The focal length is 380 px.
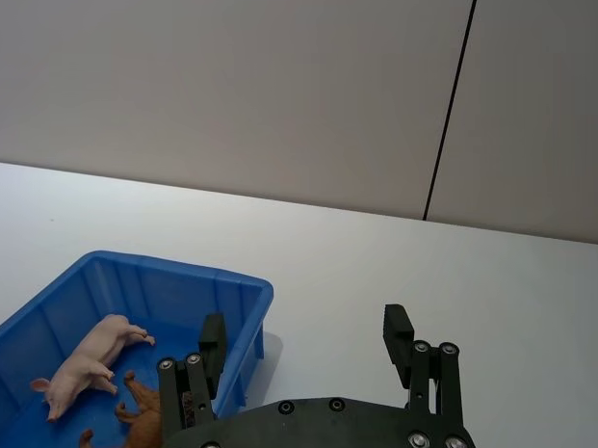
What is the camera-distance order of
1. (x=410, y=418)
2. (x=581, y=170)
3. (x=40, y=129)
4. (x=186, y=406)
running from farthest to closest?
(x=40, y=129) → (x=581, y=170) → (x=186, y=406) → (x=410, y=418)

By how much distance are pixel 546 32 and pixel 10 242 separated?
0.669 m

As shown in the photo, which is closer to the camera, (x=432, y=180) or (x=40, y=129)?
(x=432, y=180)

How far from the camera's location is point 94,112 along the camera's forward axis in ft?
1.873

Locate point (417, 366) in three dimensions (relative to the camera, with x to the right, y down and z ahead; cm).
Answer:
(4.5, 5.4, 14.4)

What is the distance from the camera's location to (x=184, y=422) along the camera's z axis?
12.9 cm

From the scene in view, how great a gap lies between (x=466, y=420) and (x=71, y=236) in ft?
1.596

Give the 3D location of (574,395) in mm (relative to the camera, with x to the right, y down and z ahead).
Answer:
(232, 145, 320)

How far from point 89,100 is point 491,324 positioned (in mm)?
614

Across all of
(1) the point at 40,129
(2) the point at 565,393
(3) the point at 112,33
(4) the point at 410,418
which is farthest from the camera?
(1) the point at 40,129

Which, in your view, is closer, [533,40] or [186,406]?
[186,406]

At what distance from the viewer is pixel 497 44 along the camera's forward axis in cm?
41.5

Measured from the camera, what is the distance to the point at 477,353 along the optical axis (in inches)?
13.94

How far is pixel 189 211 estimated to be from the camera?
21.43 inches

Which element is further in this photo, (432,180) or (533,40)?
(432,180)

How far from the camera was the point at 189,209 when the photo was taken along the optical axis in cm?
54.9

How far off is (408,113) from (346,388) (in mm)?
333

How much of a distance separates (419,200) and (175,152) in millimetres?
369

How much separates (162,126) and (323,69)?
0.836ft

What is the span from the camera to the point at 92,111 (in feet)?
1.876

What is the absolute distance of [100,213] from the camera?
1.744 ft

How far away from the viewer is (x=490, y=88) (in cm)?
43.9

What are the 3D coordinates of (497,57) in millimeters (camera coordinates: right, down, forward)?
(221, -186, 422)
